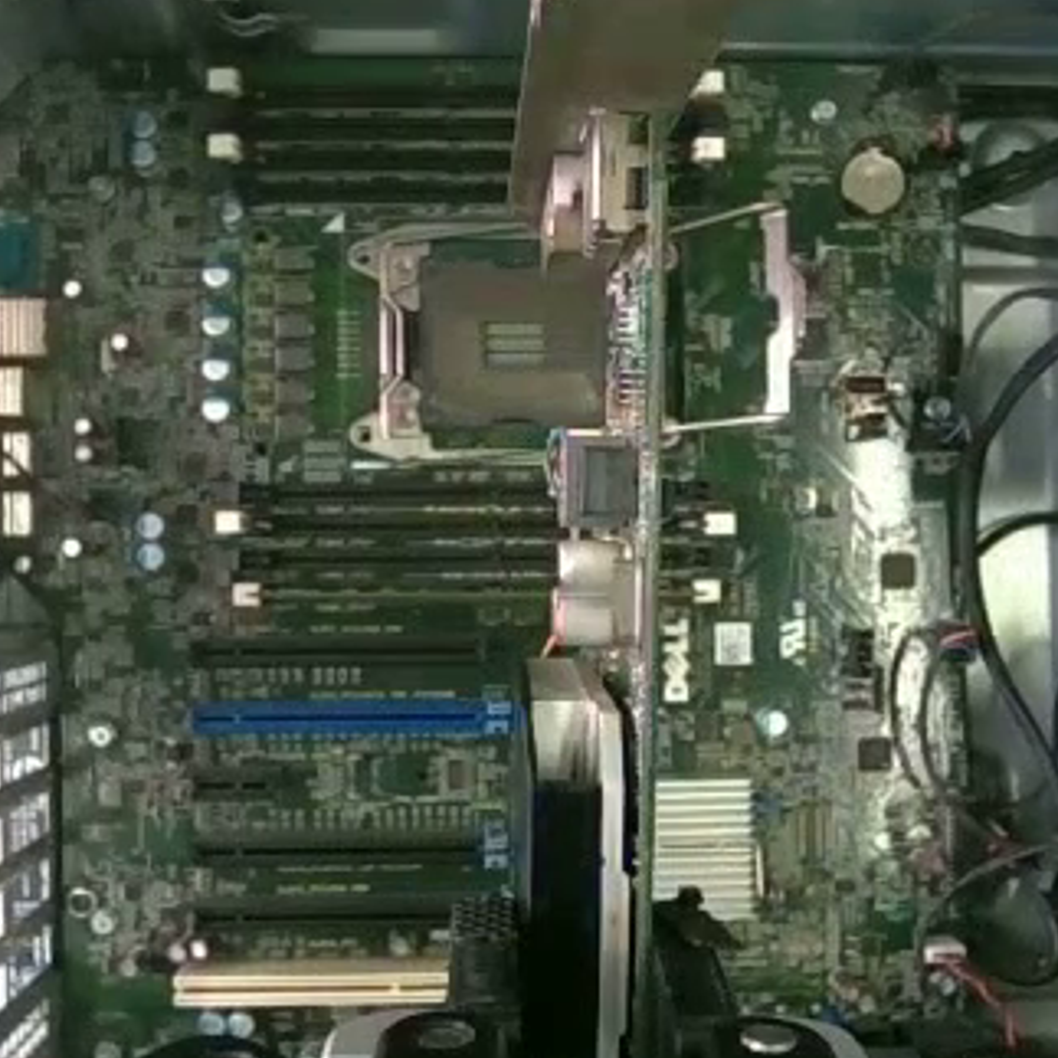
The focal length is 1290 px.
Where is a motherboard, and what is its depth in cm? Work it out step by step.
Location: (325, 414)
Endpoints: (39, 570), (949, 530)
Apparent size = sqrt((949 - 39)^2 + (570 - 530)^2) = 911 px
Real size: about 28.6 cm
Depth = focal length * real size / apparent size = 1290 * 28.6 / 911 = 40.5 cm
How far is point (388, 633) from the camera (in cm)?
40.2
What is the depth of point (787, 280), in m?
0.35
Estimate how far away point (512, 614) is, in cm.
40.3
